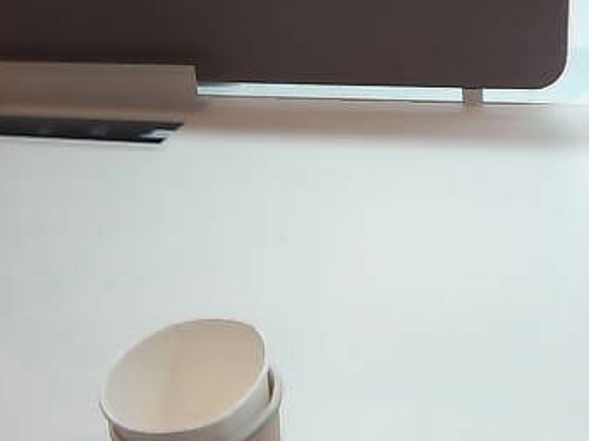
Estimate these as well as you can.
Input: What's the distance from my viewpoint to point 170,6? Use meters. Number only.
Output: 0.920
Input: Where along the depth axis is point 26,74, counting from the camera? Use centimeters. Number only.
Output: 101.3
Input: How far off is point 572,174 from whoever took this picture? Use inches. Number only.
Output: 26.9
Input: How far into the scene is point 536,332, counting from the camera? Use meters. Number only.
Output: 0.506
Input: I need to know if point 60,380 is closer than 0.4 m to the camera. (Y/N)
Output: N
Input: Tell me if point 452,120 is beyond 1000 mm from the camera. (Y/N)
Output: N
